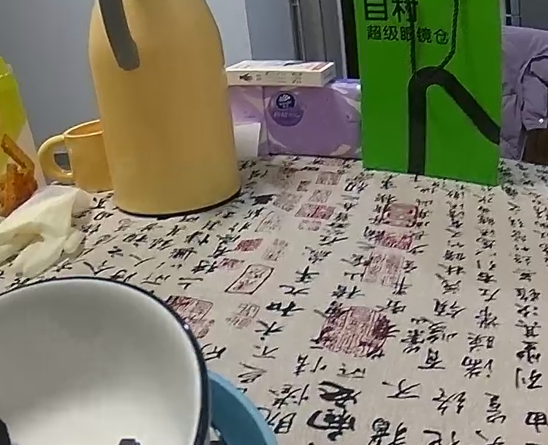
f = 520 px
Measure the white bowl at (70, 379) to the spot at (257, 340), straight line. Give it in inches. The direct distance between the white bowl at (70, 379) and the spot at (257, 340) works out to 7.6 in.
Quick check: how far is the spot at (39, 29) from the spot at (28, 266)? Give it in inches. The 3D distance between the spot at (39, 29) and the spot at (28, 266) comes to 132.7 in.
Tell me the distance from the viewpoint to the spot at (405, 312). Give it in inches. The distance from the camera to the spot at (405, 312) is 14.1 in.
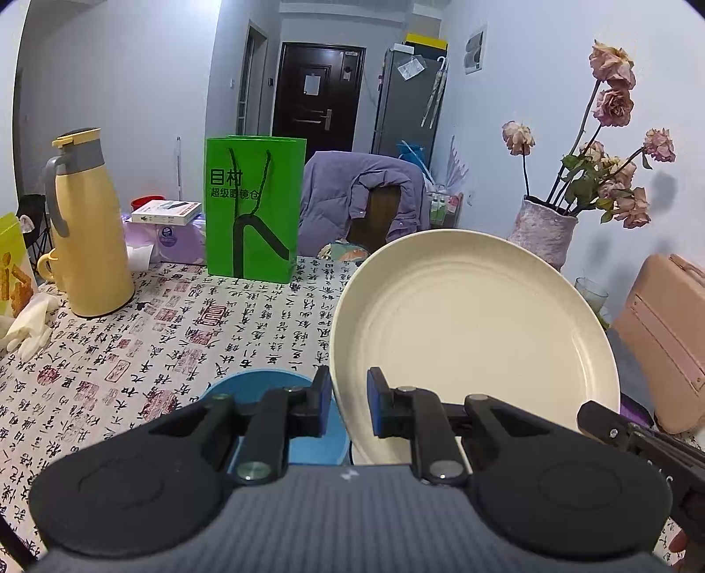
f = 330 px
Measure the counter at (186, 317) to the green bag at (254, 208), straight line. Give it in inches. The direct distance between the counter at (186, 317) and the green bag at (254, 208) works out to 9.2 in.
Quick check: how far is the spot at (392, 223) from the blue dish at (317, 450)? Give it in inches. The 3D distance between the spot at (392, 223) and the blue dish at (317, 450) comes to 42.1 in.
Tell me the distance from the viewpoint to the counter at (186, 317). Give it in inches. The distance from the camera to the counter at (186, 317) is 20.2 in.
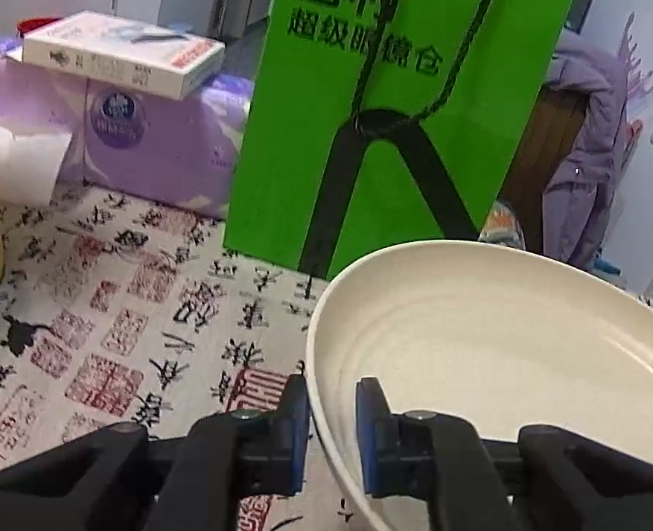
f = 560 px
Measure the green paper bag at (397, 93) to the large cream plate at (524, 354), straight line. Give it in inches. The direct distance between the green paper bag at (397, 93) and the large cream plate at (524, 354) works out to 7.4 in.
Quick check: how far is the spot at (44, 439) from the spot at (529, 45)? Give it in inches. The 3D distance between the spot at (44, 439) and the spot at (529, 45) comes to 13.8 in.
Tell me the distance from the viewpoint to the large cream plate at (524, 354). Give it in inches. The distance from the camera to the large cream plate at (524, 354) is 8.8 in.
